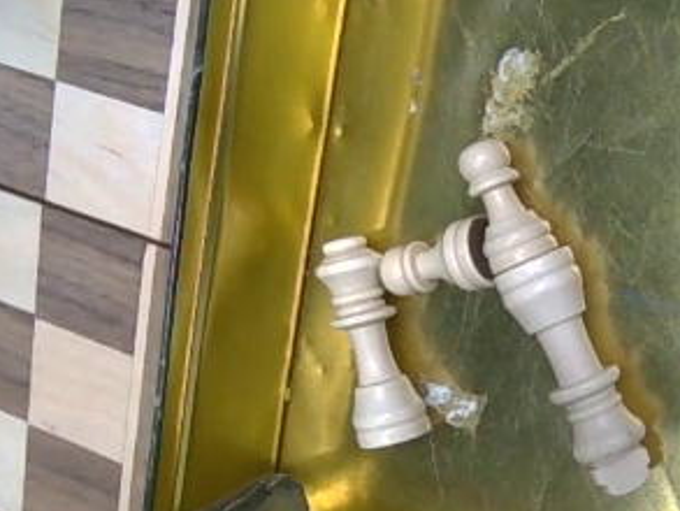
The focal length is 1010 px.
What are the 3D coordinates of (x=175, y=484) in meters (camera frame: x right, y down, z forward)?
(-0.035, 0.051, 0.233)

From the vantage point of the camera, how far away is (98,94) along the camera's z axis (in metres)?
0.254

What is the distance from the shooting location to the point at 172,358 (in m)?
0.218

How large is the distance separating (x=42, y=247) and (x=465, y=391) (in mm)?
109

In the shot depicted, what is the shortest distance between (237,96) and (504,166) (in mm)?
55

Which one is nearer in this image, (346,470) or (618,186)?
(618,186)

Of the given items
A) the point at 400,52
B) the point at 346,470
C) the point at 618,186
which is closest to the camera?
the point at 618,186

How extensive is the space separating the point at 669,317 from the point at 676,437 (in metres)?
0.027

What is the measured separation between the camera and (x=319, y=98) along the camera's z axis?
0.243 metres

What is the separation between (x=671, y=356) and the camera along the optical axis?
210mm

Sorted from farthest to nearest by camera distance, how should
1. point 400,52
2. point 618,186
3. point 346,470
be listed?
point 346,470, point 400,52, point 618,186

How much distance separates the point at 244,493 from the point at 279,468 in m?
0.133

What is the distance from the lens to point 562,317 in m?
0.209

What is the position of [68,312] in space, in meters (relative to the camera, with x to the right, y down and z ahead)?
(-0.064, 0.015, 0.269)

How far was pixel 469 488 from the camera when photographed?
0.786 feet

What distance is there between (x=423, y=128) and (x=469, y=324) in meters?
0.045

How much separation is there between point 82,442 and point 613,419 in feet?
0.456

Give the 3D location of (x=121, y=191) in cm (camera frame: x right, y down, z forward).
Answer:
(-4.8, -1.4, 25.4)

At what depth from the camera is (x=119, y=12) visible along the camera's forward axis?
0.813 ft

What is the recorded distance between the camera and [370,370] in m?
0.235

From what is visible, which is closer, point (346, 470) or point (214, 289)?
point (214, 289)

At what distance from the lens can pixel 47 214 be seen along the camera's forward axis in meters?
0.267
